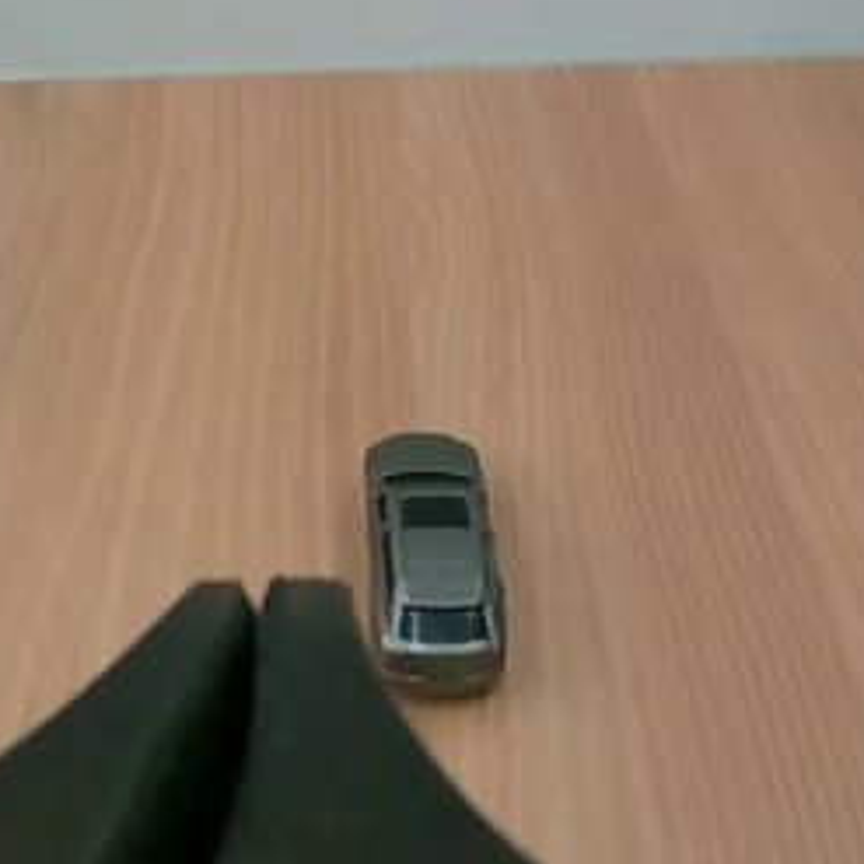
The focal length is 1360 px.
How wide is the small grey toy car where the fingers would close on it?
Maybe 24 millimetres.
